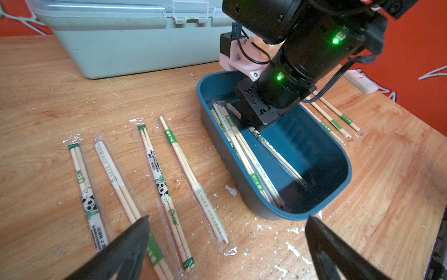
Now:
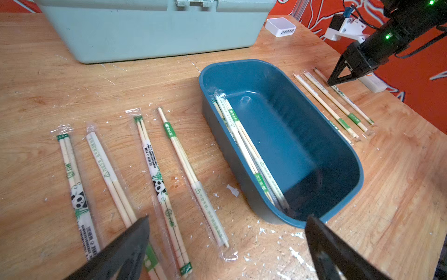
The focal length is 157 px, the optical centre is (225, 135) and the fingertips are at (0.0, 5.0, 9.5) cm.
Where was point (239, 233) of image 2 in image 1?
[238, 230]
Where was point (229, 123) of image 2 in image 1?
[226, 128]
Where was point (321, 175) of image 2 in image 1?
[314, 173]
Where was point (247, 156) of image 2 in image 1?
[243, 158]
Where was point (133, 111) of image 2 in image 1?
[136, 121]
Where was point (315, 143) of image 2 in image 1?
[307, 144]
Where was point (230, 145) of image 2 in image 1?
[227, 149]
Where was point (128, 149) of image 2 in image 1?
[133, 156]
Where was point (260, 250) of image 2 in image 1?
[258, 245]
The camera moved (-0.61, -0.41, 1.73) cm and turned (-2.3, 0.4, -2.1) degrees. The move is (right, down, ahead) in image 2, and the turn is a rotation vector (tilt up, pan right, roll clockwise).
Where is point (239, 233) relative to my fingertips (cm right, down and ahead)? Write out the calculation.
Match in image 1: (238, 230)
Lens distortion: small
Without the rotation = (238, 230) rotated by (2.3, -0.4, 2.1) degrees = (233, 222)
Shift in y = 222 − 233 = -11 px
Pixels from centre = 222 − 135 = 87 px
Depth = (focal length × move down − pixels from centre × move ahead) ÷ shift = (157 × (-0.41) − 87 × 1.73) ÷ (-11) = (-64.37 − 150.51) ÷ (-11) = -214.88 ÷ (-11) = 19.5 cm
Right of the camera ≈ 1.8 cm
Down from the camera ≈ 11.4 cm
Offset = (right, down, depth) − fingertips = (1.8, 11.4, 19.5) − (0.0, 5.0, 9.5) = (1.8, 6.4, 10.0) cm
Would the fingertips close on that exact spot? no
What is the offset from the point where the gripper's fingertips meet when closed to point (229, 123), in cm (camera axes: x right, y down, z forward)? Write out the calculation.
Match in image 1: (226, 128)
Lens distortion: small
Without the rotation = (226, 128) rotated by (2.3, -0.4, 2.1) degrees = (225, 122)
Shift in x = 225 − 229 = -4 px, too small to triangulate
Depth ≈ 26.2 cm
Right of the camera = (x − centre x) × depth ÷ focal length = (229 − 225) × 26.2 ÷ 157 = 0.7 cm
Down from the camera = (y − centre y) × depth ÷ focal length = (123 − 135) × 26.2 ÷ 157 = -2.0 cm
Offset = (right, down, depth) − fingertips = (0.7, -2.0, 26.2) − (0.0, 5.0, 9.5) = (0.7, -7.0, 16.7) cm
Would the fingertips close on that exact spot? no
